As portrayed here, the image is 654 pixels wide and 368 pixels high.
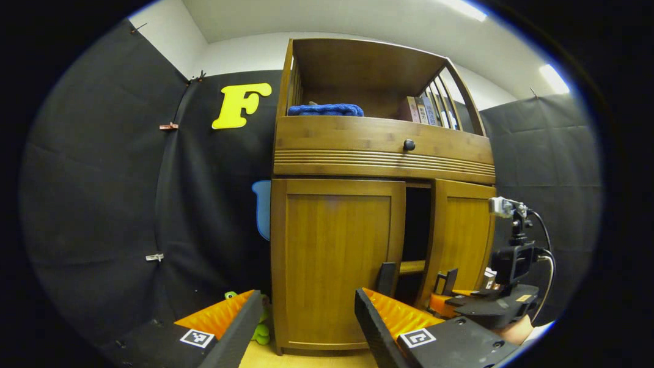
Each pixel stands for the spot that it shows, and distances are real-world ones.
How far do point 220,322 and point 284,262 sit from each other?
0.310 metres

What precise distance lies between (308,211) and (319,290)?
0.202 m

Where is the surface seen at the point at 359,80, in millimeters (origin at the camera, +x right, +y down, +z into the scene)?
(156, -536, 774)

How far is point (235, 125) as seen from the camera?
32.88 inches

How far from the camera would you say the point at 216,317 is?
0.254ft

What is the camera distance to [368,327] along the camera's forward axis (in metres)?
0.093

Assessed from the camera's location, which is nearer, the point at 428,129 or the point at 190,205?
the point at 428,129

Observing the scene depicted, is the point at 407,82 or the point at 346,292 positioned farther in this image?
the point at 407,82

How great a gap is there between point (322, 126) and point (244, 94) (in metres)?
0.739

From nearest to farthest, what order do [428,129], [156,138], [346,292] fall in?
[346,292] < [428,129] < [156,138]

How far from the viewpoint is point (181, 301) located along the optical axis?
2.086ft

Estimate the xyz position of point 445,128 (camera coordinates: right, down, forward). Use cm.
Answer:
(29.7, -16.3, 40.7)

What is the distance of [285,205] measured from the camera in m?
0.382

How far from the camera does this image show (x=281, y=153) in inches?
15.68

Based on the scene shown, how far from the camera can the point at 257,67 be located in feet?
3.065

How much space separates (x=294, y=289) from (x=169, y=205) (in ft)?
2.547

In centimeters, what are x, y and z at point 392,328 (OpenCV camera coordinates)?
(3.9, 8.8, 7.5)

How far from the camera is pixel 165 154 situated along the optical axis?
716 millimetres

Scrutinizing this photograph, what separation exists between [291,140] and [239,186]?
0.518 metres

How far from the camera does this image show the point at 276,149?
0.399 metres

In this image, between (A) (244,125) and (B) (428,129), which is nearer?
(B) (428,129)

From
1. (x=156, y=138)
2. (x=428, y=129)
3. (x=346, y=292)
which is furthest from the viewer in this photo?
(x=156, y=138)

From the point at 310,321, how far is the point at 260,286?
0.533 meters
